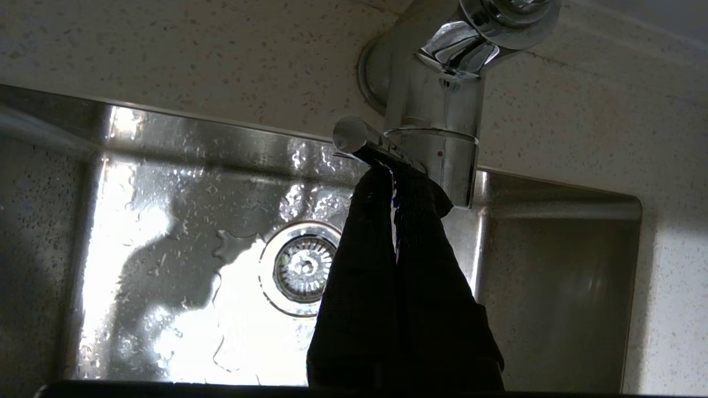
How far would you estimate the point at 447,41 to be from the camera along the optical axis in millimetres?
134

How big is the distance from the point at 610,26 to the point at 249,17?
0.230 m

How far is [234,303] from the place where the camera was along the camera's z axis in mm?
415

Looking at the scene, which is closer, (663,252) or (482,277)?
(663,252)

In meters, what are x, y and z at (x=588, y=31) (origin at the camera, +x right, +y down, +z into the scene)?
(0.154, -0.114, 0.235)

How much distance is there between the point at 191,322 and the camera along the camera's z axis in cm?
40.3

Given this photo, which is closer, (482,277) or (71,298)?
(71,298)

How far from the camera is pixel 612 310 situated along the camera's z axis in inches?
12.99

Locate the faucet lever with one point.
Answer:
(354, 138)

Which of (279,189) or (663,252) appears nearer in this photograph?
(663,252)

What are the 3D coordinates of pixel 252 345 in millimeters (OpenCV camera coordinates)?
(-121, 167, 423)

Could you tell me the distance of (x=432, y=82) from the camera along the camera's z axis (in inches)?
5.79

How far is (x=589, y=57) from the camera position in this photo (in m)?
0.256

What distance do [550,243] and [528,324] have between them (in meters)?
0.099

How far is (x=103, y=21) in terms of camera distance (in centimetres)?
18.8

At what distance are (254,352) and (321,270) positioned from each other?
4.86 inches

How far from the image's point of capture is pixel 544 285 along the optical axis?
0.402 m

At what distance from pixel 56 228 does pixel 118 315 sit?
4.53 inches
